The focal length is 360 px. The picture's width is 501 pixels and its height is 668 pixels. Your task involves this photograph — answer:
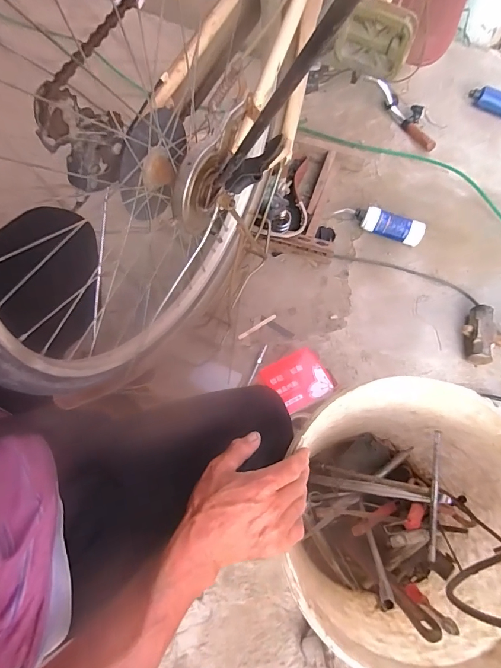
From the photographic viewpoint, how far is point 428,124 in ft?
3.790

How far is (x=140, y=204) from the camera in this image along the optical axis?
465mm

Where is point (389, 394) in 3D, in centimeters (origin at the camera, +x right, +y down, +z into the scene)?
(18.6, 8.1, 47.5)

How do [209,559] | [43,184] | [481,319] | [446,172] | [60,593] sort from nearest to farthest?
[209,559], [60,593], [481,319], [43,184], [446,172]

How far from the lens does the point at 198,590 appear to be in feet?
1.100

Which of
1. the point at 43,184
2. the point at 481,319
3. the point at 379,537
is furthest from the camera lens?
the point at 43,184

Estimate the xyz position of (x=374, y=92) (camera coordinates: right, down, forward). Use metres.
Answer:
(0.414, -0.800, 1.206)

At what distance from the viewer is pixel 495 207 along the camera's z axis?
1080 mm

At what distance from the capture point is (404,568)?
1.749ft

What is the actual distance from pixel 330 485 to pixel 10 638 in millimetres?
499

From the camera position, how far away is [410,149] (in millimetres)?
1137

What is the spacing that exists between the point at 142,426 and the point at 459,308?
2.726 ft

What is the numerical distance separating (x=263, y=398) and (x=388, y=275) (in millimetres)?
588

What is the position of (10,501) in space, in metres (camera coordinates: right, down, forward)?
(-0.233, 0.165, 0.358)

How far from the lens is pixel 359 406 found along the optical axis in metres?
0.520

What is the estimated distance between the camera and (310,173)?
1087 millimetres

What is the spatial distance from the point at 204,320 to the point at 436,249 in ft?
2.226

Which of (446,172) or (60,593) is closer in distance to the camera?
(60,593)

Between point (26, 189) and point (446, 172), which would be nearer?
point (26, 189)

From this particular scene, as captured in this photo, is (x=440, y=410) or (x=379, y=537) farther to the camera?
(x=379, y=537)

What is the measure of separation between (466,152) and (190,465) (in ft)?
4.145

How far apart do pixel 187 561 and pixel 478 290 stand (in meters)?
0.974

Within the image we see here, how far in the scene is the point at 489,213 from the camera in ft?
3.496
